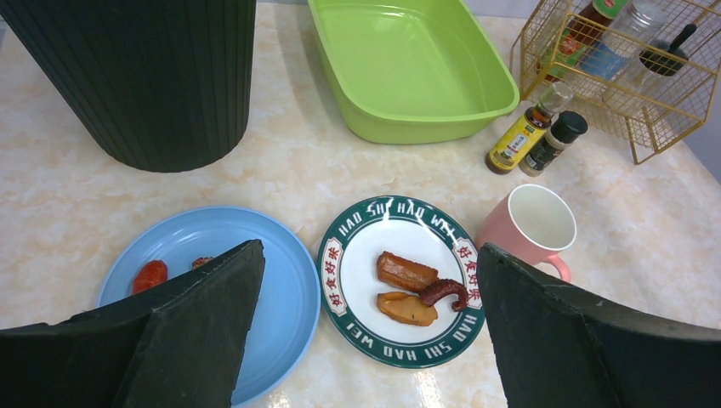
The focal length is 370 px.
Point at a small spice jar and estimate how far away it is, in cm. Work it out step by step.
Pixel: (569, 127)
Endpoints: (523, 171), (580, 115)
Span in pixels = sqrt((580 - 523)^2 + (171 - 115)^2) = 80 px
Actual span ≈ 11.0 cm
Depth = focal length * actual span / span in pixels = 370 * 11.0 / 80 = 50.9 cm
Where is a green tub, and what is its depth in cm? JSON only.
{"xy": [424, 87], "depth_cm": 61.5}
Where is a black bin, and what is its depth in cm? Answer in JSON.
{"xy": [146, 61], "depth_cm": 29.0}
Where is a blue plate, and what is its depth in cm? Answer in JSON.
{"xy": [203, 231], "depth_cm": 39.0}
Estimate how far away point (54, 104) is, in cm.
43.9
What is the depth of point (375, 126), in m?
0.475
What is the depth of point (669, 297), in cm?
50.9
